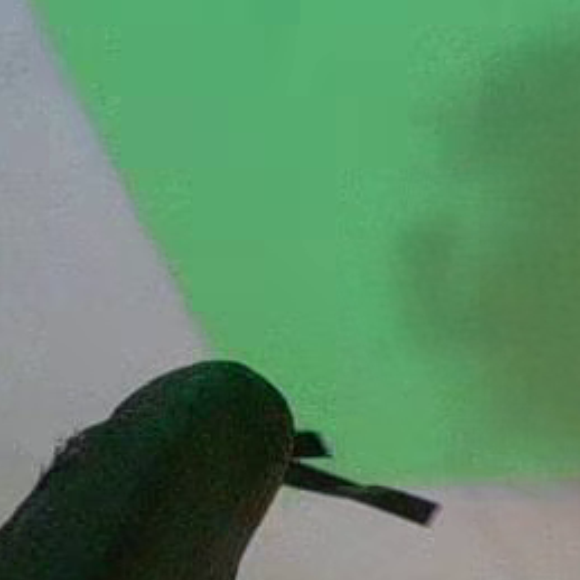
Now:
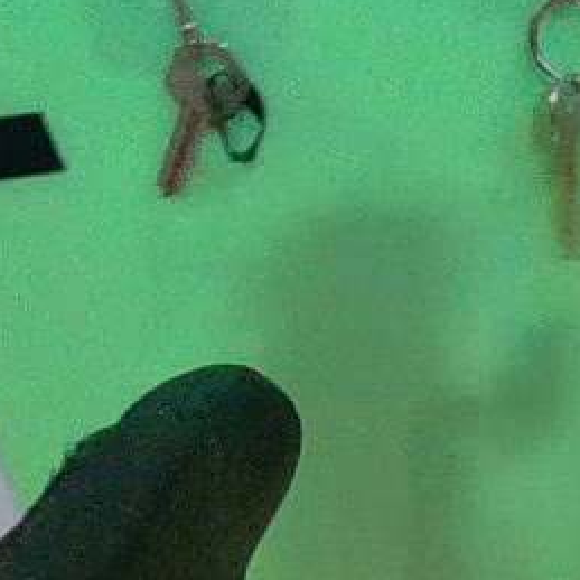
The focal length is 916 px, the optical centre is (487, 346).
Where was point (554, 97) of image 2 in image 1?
out of view
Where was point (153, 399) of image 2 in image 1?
on the gripper
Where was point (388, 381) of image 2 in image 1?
[522, 101]
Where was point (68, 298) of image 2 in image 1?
[175, 11]
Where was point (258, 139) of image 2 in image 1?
out of view
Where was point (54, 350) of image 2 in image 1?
[170, 73]
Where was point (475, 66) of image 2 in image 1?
out of view
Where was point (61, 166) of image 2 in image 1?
out of view
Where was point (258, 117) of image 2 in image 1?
out of view
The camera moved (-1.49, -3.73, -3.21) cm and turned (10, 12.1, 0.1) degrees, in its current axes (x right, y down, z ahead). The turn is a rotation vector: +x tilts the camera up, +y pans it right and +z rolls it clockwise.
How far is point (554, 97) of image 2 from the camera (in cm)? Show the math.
Match in image 1: out of view, so can't triangulate
Depth ≈ 26.3 cm
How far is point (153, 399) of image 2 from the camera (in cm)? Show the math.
Match in image 1: it moves with the camera, so can't triangulate
Depth ≈ 9.0 cm
